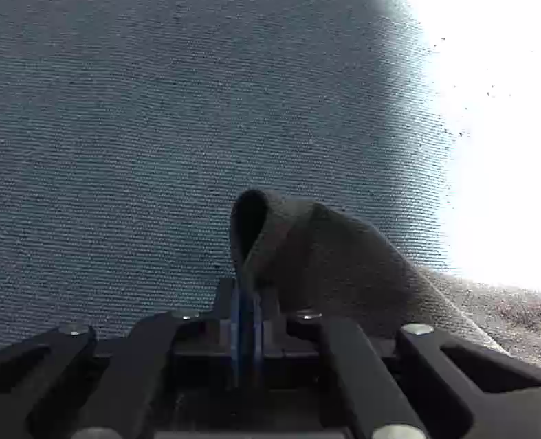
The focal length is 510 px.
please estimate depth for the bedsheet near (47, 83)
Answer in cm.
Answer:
16.5 centimetres
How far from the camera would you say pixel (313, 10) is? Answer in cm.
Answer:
20.5 centimetres
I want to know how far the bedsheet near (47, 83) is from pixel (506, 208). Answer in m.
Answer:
0.196 metres
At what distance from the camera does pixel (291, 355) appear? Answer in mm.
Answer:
95 millimetres
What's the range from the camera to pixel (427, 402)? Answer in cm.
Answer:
7.5 centimetres
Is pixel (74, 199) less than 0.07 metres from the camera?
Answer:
no
